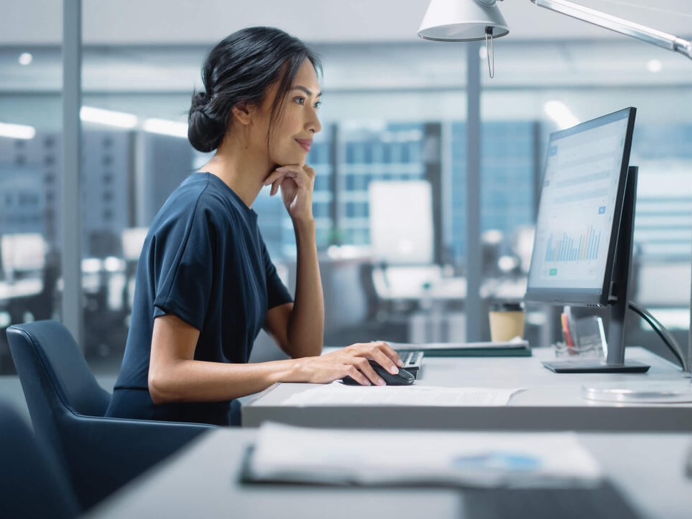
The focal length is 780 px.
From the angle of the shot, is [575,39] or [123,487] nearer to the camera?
[123,487]

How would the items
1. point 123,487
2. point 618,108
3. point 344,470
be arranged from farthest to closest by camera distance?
point 618,108 > point 123,487 > point 344,470

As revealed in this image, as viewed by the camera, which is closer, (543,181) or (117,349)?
(543,181)

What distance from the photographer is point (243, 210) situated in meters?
1.74

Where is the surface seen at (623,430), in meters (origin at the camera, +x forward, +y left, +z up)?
(1.15, -0.42, -0.26)

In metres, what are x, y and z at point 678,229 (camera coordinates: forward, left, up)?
(3.38, -1.48, 0.13)

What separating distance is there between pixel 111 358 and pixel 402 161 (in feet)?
5.55

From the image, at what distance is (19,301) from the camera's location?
3.92 m

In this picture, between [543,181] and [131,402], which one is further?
[543,181]

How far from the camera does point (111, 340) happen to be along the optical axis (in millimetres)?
3815

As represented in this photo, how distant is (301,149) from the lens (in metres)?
1.83

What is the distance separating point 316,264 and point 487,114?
175cm

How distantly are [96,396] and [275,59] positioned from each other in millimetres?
861

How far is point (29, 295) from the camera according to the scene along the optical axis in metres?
3.89

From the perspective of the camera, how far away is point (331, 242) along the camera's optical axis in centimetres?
366

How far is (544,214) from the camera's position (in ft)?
6.23

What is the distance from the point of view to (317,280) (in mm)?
2057

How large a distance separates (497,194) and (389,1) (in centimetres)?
103

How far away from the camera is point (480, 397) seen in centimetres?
123

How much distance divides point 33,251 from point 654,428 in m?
3.37

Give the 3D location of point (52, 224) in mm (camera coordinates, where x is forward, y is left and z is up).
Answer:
(3853, 1425, 172)

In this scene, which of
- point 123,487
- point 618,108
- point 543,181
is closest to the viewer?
point 123,487

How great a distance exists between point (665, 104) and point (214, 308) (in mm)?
2643
